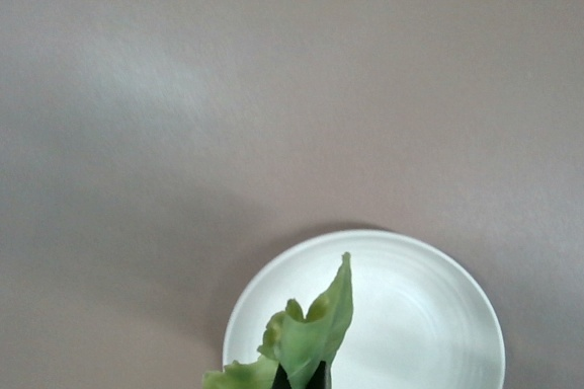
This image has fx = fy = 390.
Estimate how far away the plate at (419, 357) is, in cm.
27.3
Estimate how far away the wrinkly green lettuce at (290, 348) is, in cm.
15.7
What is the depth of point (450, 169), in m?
0.277
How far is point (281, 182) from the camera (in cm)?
28.3
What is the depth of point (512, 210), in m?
0.280
